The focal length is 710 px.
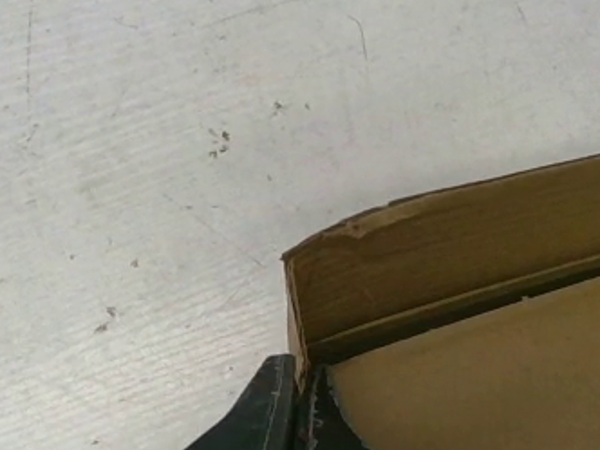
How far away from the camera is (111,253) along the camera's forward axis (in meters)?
0.26

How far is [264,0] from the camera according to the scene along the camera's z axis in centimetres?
29.6

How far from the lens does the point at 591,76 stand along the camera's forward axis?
0.29 meters

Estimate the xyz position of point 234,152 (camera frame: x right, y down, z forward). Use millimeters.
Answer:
(-25, -27, 277)

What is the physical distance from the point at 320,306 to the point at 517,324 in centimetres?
5.1

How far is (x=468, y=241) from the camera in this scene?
149mm

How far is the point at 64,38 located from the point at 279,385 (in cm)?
21.2

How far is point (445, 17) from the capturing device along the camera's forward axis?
298 mm

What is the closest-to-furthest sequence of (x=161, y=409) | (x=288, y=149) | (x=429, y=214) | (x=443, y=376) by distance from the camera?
(x=429, y=214)
(x=443, y=376)
(x=161, y=409)
(x=288, y=149)

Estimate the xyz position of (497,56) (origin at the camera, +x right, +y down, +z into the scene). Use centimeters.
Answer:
(8.1, -6.8, 29.4)

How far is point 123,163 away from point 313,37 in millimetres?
91

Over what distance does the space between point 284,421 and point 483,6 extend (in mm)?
243

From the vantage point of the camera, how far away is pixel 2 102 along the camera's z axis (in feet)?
0.91

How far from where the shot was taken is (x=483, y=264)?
156 mm

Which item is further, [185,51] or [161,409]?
[185,51]

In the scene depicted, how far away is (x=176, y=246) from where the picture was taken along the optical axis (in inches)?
10.46

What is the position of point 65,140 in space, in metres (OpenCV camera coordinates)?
(-0.088, -0.032, 0.276)

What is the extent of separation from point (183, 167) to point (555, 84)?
0.15m

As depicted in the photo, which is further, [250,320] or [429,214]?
[250,320]

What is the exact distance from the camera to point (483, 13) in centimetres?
30.0

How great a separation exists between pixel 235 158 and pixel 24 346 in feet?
0.34

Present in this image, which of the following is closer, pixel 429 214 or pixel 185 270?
pixel 429 214

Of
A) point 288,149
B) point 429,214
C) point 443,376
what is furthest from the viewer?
point 288,149
